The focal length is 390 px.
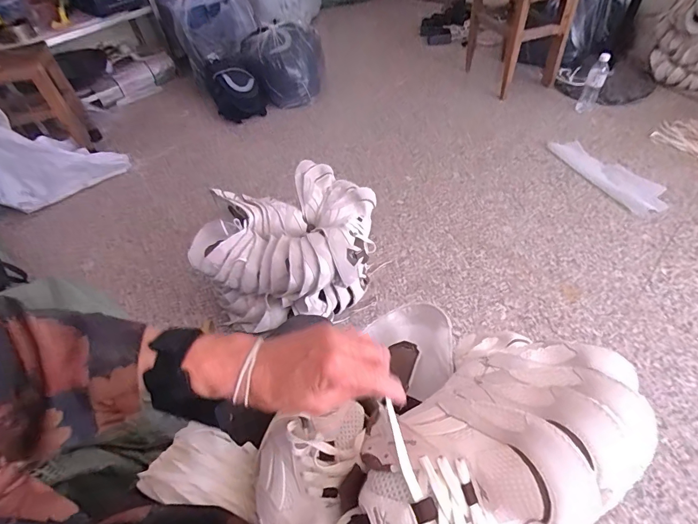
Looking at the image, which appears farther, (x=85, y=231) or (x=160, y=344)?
(x=85, y=231)

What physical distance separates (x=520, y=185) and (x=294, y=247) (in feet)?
2.738

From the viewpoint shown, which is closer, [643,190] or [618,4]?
[643,190]

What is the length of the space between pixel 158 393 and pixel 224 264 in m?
0.590

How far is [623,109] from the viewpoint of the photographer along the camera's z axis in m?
1.476

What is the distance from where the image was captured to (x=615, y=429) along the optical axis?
285 mm

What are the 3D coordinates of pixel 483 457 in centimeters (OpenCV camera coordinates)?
(10.4, 15.2, 29.8)

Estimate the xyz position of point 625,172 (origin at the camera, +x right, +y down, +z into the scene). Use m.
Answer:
(0.919, -0.297, 1.280)

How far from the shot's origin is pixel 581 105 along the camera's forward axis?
4.804ft

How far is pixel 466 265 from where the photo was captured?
1.091 metres

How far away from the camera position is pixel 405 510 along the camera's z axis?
0.304 meters

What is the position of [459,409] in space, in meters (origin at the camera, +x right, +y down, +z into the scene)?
(0.097, 0.130, 0.339)

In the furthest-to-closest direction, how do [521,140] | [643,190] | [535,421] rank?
[521,140] → [643,190] → [535,421]

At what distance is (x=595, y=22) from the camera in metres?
1.613

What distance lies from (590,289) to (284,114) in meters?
1.229

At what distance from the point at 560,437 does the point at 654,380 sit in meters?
0.800

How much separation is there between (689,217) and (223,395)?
140.1 centimetres

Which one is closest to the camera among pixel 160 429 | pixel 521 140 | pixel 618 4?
pixel 160 429

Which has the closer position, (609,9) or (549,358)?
(549,358)

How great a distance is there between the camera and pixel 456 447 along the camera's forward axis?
1.021ft

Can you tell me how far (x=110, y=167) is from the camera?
1420 millimetres

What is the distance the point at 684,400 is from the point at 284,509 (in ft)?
2.983

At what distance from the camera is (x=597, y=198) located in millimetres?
1218
